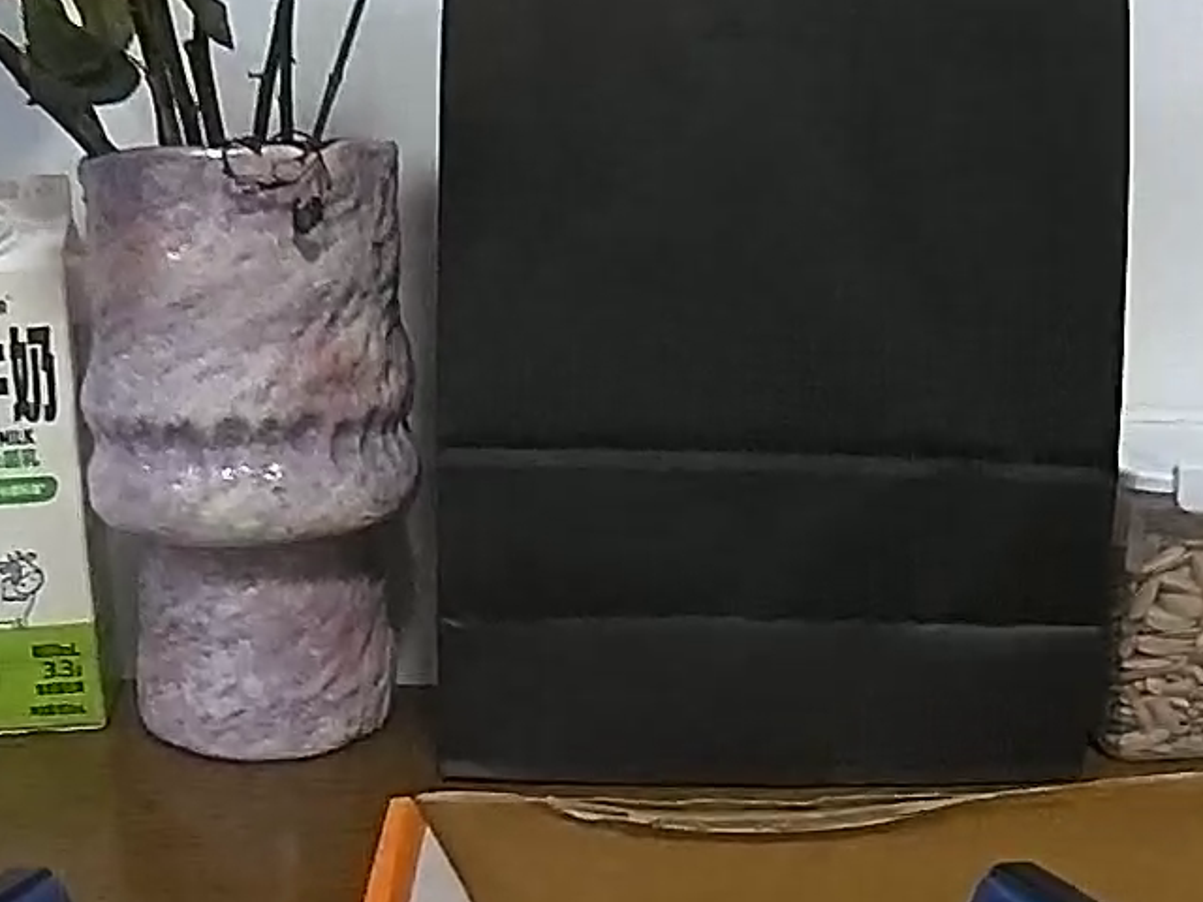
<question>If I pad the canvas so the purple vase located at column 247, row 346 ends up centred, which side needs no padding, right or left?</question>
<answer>right</answer>
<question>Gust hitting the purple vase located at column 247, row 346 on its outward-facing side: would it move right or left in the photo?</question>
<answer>right</answer>
